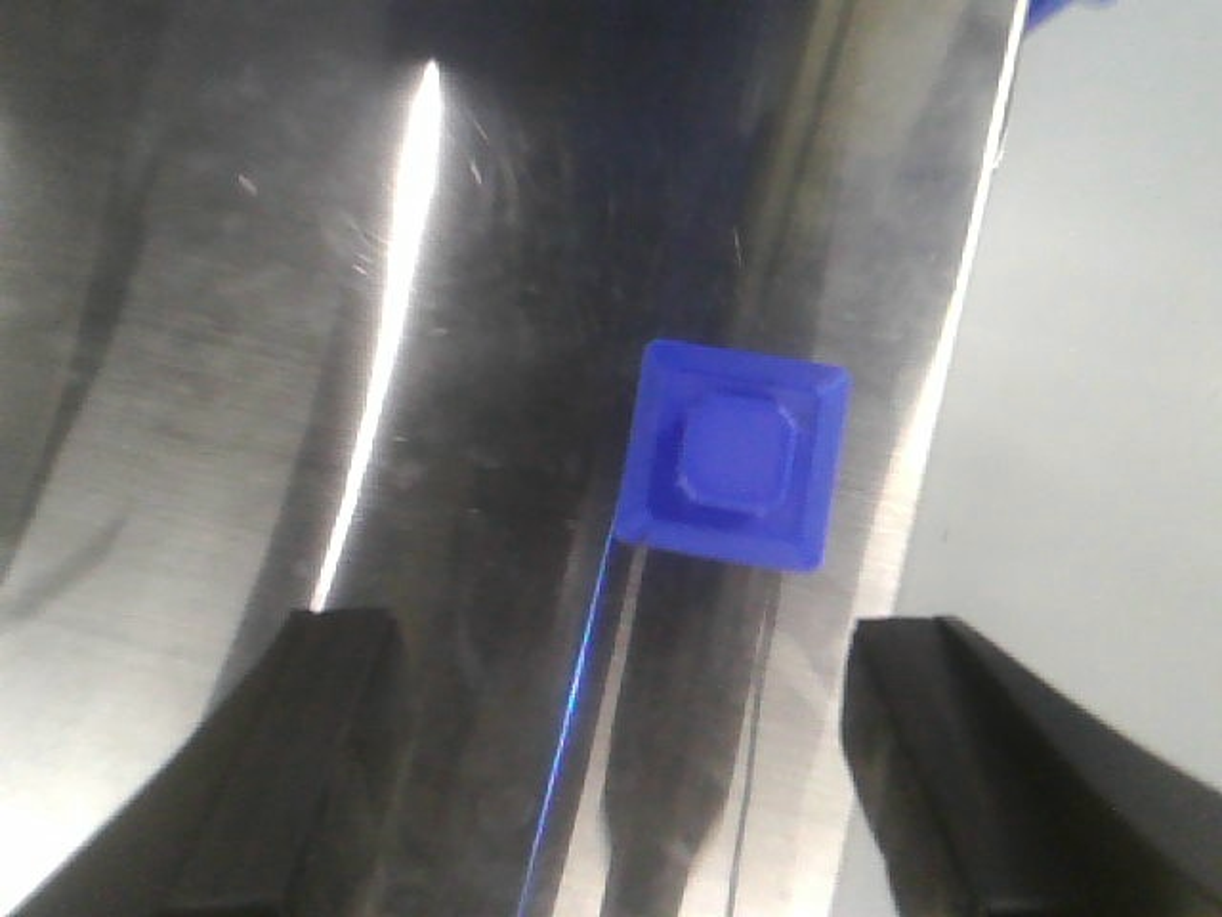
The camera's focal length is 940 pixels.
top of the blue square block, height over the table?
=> The top of the blue square block is 7.8 centimeters above the table.
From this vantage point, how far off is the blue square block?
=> The blue square block is at a depth of 19.4 centimeters.
